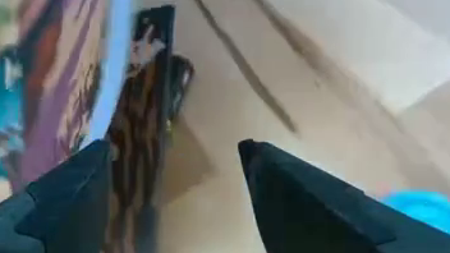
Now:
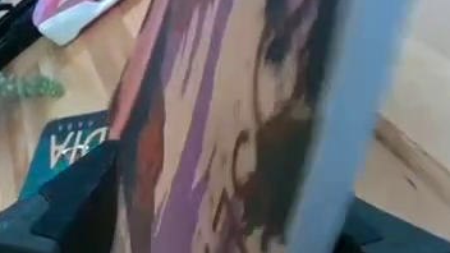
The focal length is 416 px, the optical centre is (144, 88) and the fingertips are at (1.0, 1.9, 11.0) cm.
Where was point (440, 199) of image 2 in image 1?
[340, 95]
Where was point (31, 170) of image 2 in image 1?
out of view
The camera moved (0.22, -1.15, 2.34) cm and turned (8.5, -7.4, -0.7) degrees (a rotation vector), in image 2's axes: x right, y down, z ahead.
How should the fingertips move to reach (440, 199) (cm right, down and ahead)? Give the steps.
Same point in image 1: (340, 95)
Lens distortion: small
Without the rotation = (340, 95) rotated by (-8.5, 7.4, 0.7) degrees = (413, 163)
Disparity in y = 163 - 199 = -36 px
Pixels from centre = 163 - 88 = 75 px
Depth = (focal length * move down - pixels from centre * move ahead) / disparity = (416 * (-1.15) - 75 * 2.34) / (-36) = (-478.4 - 175.5) / (-36) = -653.9 / (-36) = 18.2 cm
Right of the camera ≈ 13.1 cm
Down from the camera ≈ 4.9 cm
From the fingertips = (right, down, depth) - fingertips = (13.1, 4.9, 18.2) - (1.0, 1.9, 11.0) = (12.1, 3.0, 7.2) cm
Would the fingertips close on that exact spot? no
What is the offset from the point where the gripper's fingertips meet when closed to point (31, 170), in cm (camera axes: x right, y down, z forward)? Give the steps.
Same point in image 1: out of view, so can't triangulate
Depth ≈ 34.4 cm
Right of the camera = (x - centre x) * depth / focal length = (31 - 144) * 34.4 / 416 = -9.3 cm
Down from the camera = (y - centre y) * depth / focal length = (170 - 88) * 34.4 / 416 = 6.8 cm
From the fingertips = (right, down, depth) - fingertips = (-9.3, 6.8, 34.4) - (1.0, 1.9, 11.0) = (-10.3, 4.9, 23.4) cm
Would the fingertips close on that exact spot? no
